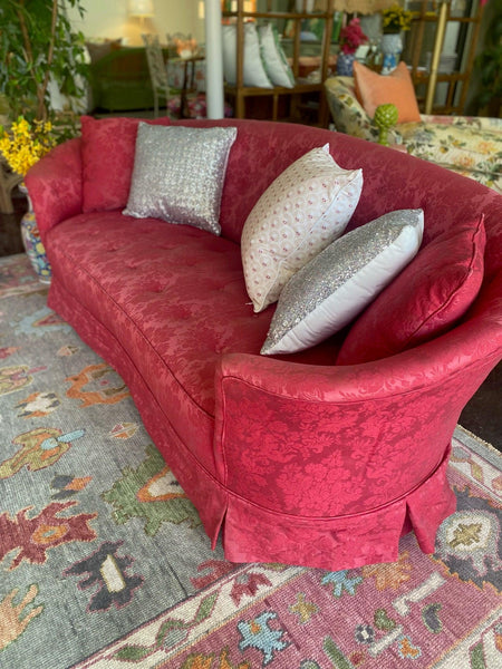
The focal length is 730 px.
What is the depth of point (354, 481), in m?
1.871
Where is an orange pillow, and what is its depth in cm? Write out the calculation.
Location: (386, 91)
Edge pixels: (354, 75), (420, 113)
Span in the image = sqrt((420 - 354)**2 + (113 - 75)**2) = 76 px
True span ~ 45.9 cm
Distance from the camera = focal length * true span / span in the image = 730 * 45.9 / 76 = 440.9 cm
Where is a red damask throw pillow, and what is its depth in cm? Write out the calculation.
Location: (421, 297)
Edge pixels: (337, 364), (485, 235)
Span in the image = sqrt((485 - 337)**2 + (364 - 235)**2) = 196 px
True span ~ 48.4 cm
Distance from the camera = focal length * true span / span in the image = 730 * 48.4 / 196 = 180.3 cm
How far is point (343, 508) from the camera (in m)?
1.931
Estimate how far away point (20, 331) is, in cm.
316.2
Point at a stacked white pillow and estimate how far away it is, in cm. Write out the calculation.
Location: (343, 281)
Edge pixels: (261, 351), (422, 211)
Span in the image = sqrt((422 - 261)**2 + (351 - 211)**2) = 213 px
True span ~ 57.5 cm
Distance from the camera = focal length * true span / span in the image = 730 * 57.5 / 213 = 197.1 cm
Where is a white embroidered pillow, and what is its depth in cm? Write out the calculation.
Location: (297, 222)
Edge pixels: (248, 293), (335, 162)
Span in the image = sqrt((335 - 248)**2 + (293 - 162)**2) = 157 px
True span ~ 49.0 cm
Distance from the camera = focal length * true span / span in the image = 730 * 49.0 / 157 = 227.8 cm
